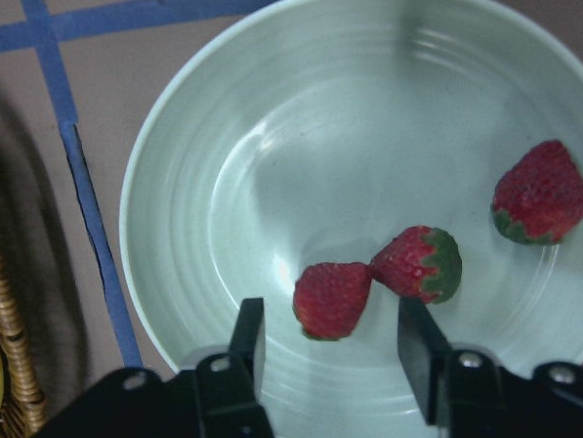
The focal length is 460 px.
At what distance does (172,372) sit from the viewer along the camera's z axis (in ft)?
0.78

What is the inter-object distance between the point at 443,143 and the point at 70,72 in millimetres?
152

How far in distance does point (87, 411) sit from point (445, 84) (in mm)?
151

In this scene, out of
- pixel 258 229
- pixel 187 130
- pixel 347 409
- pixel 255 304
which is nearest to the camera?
pixel 255 304

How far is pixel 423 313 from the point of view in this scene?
0.456ft

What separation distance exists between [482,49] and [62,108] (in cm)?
16.5

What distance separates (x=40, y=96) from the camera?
18.9 cm

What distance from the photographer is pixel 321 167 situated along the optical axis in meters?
0.19

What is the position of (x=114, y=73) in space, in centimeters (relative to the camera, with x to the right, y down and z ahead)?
(-7.1, -5.8, 18.3)

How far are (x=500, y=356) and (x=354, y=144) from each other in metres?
0.12

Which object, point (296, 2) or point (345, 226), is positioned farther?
point (345, 226)

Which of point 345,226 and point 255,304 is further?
point 345,226

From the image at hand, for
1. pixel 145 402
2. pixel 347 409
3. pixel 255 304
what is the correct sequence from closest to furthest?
pixel 145 402 < pixel 255 304 < pixel 347 409

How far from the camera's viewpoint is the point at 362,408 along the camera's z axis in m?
0.22

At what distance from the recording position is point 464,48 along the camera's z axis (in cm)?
15.8

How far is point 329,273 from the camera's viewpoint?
7.41 inches

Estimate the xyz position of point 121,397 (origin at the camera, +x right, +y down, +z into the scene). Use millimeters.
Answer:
(-36, 38, 98)

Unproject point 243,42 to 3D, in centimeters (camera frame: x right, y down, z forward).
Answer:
(-1.7, -6.2, 16.0)

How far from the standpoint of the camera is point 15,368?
0.19 metres

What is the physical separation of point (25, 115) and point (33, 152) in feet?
0.05

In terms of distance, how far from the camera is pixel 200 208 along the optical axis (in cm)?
19.4

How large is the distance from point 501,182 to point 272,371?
0.436 feet

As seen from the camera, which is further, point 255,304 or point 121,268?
point 121,268
